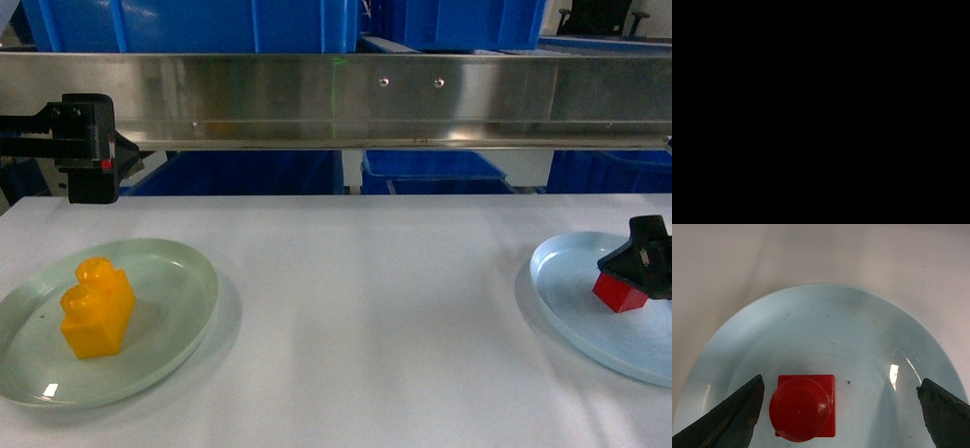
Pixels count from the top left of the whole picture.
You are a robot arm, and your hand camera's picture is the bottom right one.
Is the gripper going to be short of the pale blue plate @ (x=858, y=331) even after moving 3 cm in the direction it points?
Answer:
yes
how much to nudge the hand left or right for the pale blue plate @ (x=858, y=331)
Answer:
1.6 cm to the right
